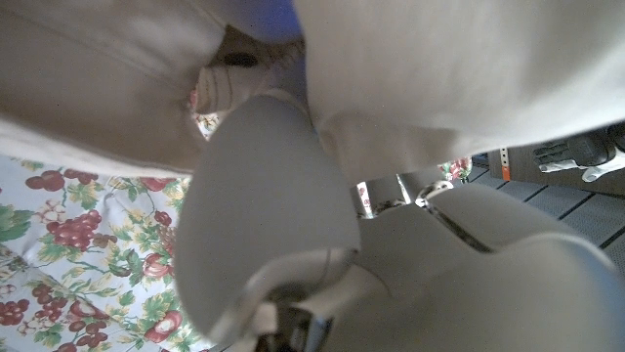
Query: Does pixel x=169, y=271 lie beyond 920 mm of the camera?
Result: no
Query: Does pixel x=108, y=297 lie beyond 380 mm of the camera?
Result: yes
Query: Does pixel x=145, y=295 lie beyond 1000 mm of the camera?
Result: no
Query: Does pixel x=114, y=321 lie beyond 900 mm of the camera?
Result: no
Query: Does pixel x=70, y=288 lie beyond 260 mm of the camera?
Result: yes
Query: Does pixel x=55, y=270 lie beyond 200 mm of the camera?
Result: yes
